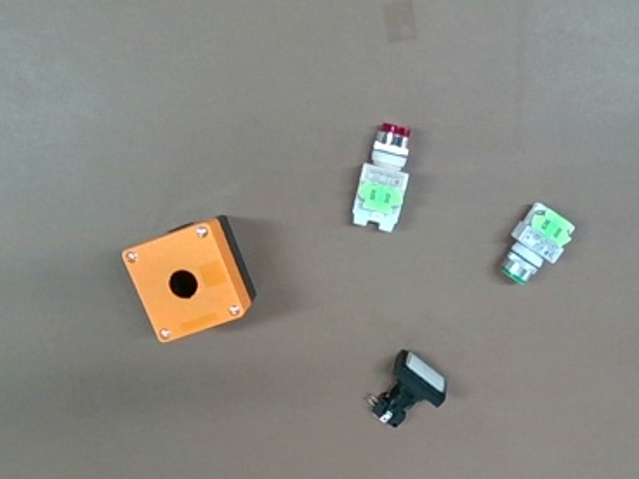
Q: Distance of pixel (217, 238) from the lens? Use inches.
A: 20.6 in
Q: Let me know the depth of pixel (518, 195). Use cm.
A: 55.6 cm
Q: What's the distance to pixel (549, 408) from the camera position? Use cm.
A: 58.1 cm
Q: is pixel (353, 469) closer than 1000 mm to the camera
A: yes
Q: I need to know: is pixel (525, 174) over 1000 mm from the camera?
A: no
